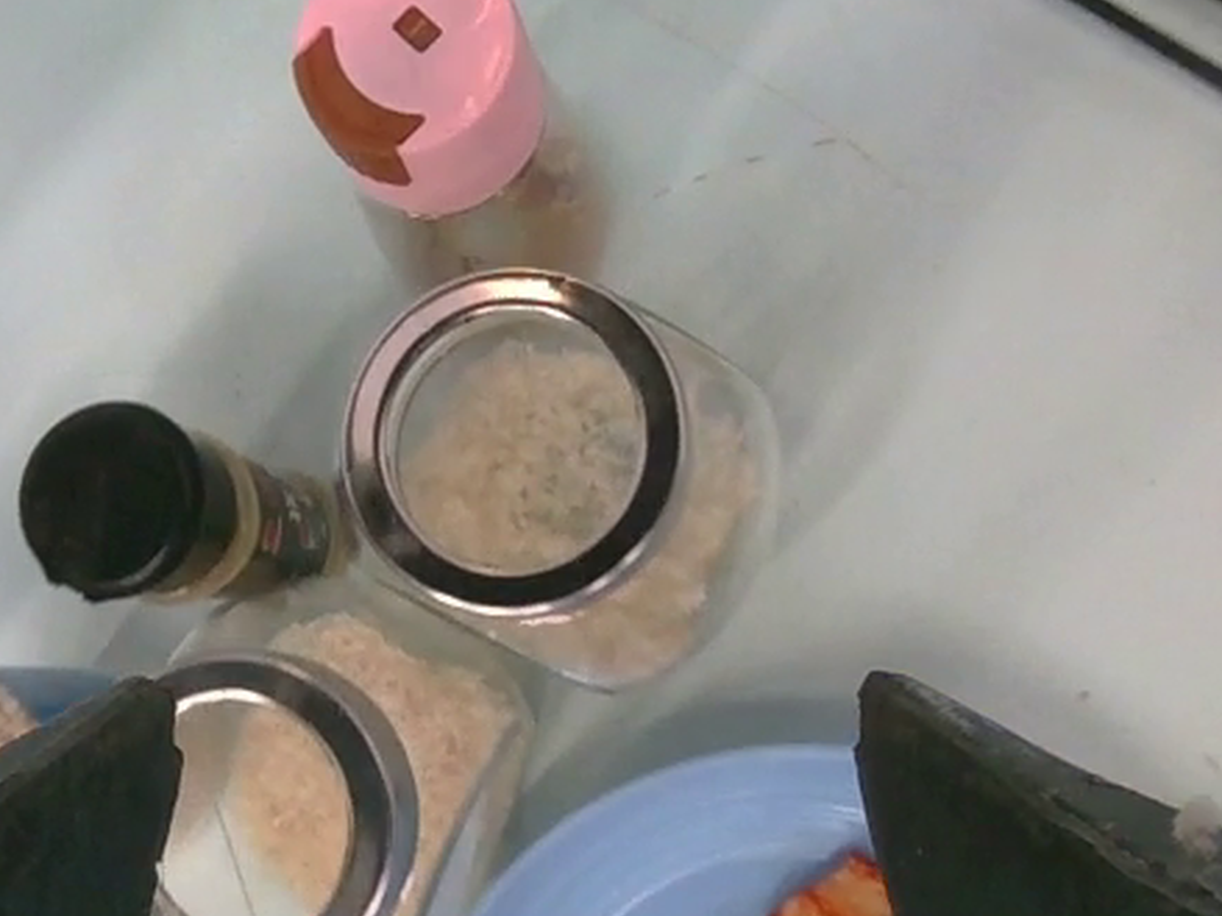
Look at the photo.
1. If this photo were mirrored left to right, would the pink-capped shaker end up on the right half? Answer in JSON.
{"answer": "yes"}
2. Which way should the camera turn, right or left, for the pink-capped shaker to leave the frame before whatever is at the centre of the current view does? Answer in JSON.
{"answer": "right"}
